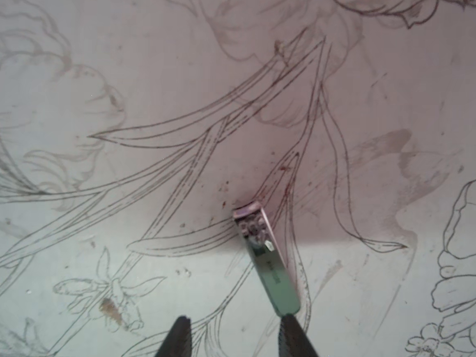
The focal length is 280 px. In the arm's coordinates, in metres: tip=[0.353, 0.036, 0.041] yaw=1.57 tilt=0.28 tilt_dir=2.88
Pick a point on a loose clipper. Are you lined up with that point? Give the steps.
Loose clipper: pixel (262, 258)
Going straight down, the gripper lands at: (232, 281)
Offset right in the picture ≈ 0.012 m
Offset up in the picture ≈ 0.013 m
Picture right, in the arm's axes = (cos(yaw), sin(yaw)) = (cos(1.57), sin(1.57)) = (0.001, 1.000)
Picture up, in the arm's axes = (-sin(yaw), cos(yaw)) = (-1.000, 0.001)
Move = offset right × picture right + offset up × picture up = 0.012 × (0.001, 1.000) + 0.013 × (-1.000, 0.001) = (-0.013, 0.012) m
New position = tip + move = (0.353, 0.036) + (-0.013, 0.012) = (0.340, 0.048) m
Length of the move = √((-0.013)² + 0.012²) = 0.018 m
Lined up (within 0.02 m)? 0.018 < 0.02, so yes
